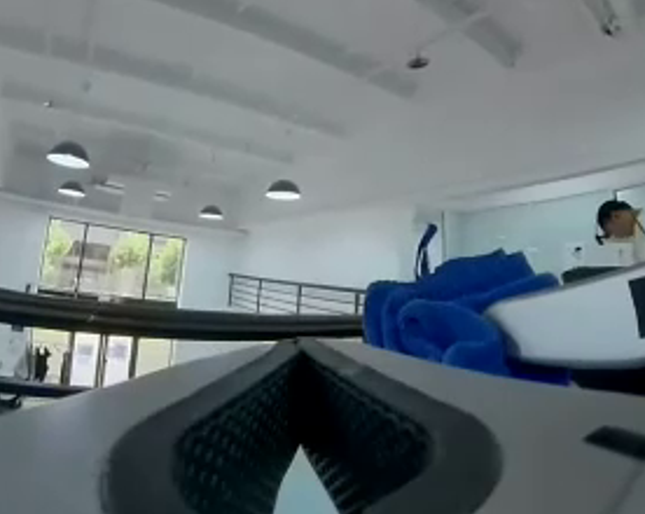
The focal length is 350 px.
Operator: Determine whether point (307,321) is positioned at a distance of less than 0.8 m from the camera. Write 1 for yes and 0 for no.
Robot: 0
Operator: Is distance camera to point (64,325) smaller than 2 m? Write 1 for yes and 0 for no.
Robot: 1
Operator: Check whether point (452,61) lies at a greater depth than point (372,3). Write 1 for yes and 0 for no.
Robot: 1
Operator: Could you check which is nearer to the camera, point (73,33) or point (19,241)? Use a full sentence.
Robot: The nearer to the camera, of point (73,33) and point (19,241), is point (73,33).
